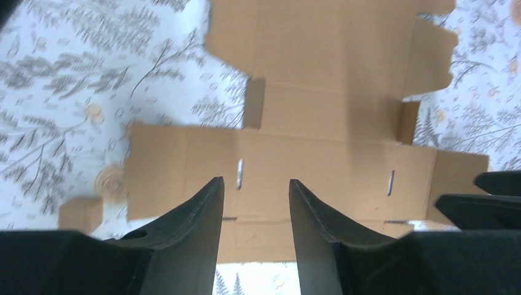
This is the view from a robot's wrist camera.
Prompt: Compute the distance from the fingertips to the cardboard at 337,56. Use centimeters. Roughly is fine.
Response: 19

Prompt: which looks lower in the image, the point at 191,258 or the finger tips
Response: the point at 191,258

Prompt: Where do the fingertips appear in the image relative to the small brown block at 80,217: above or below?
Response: above

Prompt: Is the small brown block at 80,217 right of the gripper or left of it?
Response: left

